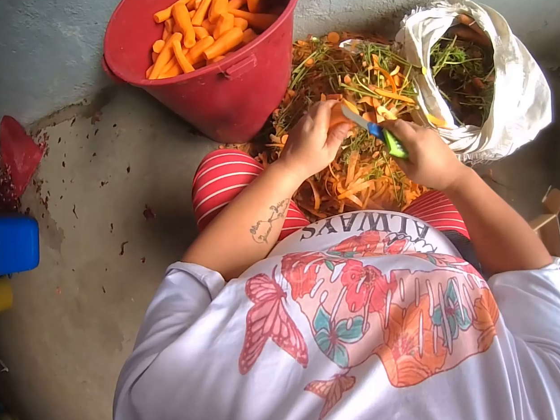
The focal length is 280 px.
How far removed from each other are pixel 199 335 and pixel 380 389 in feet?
0.534

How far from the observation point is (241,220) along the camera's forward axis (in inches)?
15.10

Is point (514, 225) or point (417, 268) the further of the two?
point (514, 225)

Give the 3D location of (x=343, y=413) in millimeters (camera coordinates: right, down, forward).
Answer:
(39, 147, 154)

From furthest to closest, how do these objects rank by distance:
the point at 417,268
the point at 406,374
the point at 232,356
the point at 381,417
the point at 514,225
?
the point at 514,225, the point at 417,268, the point at 232,356, the point at 406,374, the point at 381,417

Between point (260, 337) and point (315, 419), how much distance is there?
0.087 meters

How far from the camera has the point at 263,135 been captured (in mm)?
877

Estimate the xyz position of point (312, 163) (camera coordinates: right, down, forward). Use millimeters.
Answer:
(49, -69, 407)

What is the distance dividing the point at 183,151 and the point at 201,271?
2.608ft

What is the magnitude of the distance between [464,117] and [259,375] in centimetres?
75.4

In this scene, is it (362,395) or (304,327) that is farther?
(304,327)

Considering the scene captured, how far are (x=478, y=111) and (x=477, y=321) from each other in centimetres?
62.8

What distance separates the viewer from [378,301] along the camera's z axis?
23.0 centimetres

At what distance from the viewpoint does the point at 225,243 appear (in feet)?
1.239

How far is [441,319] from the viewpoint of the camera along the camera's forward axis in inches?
7.59

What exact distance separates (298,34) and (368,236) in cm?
89.9

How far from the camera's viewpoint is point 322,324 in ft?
0.740

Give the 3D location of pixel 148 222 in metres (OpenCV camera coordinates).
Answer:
(-0.507, 0.053, 0.975)

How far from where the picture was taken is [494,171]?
34.41 inches

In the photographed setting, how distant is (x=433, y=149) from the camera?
328mm

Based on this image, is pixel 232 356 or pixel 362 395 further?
pixel 232 356

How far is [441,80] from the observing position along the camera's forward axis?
1.950 feet

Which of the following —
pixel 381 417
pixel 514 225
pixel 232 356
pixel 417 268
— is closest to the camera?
pixel 381 417
